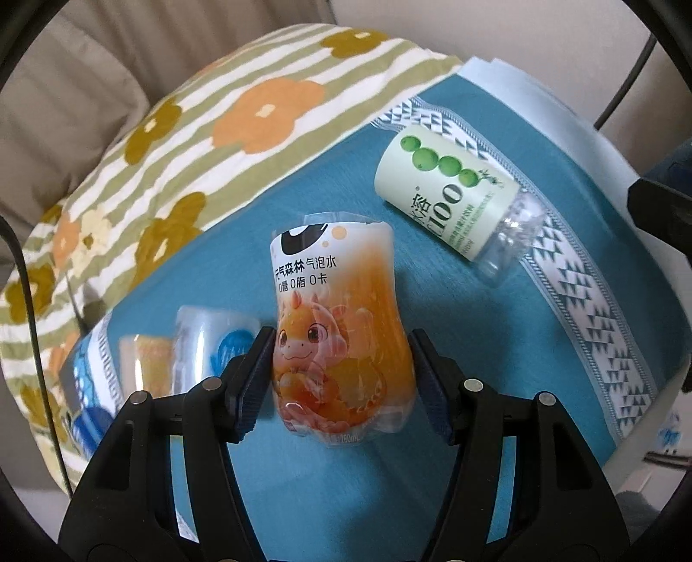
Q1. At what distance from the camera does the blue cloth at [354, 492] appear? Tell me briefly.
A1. Somewhere near 13.6 cm.

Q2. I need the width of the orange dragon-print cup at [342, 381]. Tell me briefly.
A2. Approximately 4.7 cm.

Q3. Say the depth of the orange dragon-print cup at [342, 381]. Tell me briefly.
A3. Looks like 7.7 cm.

